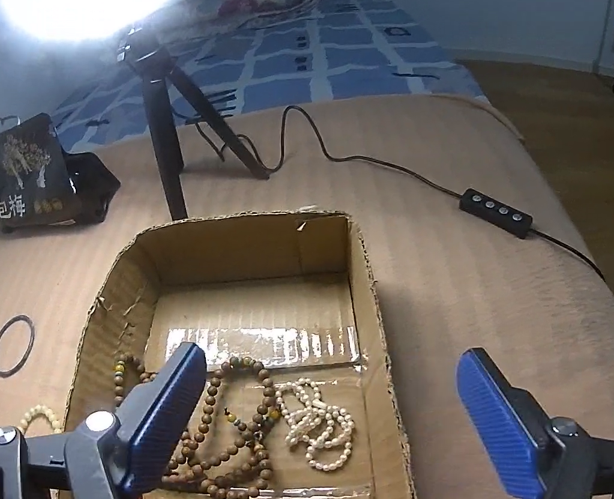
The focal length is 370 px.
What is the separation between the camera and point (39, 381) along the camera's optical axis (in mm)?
250

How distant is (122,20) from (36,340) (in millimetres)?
299

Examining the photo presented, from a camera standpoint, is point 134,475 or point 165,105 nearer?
point 134,475

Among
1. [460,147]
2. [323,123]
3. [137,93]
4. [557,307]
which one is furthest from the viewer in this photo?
[137,93]

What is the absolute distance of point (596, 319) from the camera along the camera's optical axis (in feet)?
0.733

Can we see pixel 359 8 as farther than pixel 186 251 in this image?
Yes

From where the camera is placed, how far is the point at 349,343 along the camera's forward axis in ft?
0.788

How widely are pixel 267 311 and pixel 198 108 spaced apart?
0.201 meters

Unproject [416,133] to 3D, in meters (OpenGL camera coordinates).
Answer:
(0.131, 0.140, -0.416)

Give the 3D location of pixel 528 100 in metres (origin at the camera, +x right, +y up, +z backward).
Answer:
(0.831, 0.566, -1.132)

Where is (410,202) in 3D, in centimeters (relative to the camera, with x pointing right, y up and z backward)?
(9.7, 4.5, -33.6)

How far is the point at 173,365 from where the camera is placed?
100 mm

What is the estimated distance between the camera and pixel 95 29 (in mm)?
230

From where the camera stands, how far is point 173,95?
0.644m

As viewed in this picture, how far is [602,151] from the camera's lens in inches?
34.92

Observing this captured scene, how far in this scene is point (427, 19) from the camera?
4.265 feet

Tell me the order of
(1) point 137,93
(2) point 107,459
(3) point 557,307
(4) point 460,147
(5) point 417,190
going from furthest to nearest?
(1) point 137,93 → (4) point 460,147 → (5) point 417,190 → (3) point 557,307 → (2) point 107,459

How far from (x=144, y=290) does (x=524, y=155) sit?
0.427 metres

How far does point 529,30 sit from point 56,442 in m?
1.933

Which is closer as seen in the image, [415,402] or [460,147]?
[415,402]

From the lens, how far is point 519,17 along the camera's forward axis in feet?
4.006

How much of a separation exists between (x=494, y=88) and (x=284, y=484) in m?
1.481

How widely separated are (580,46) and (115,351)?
2.099 meters
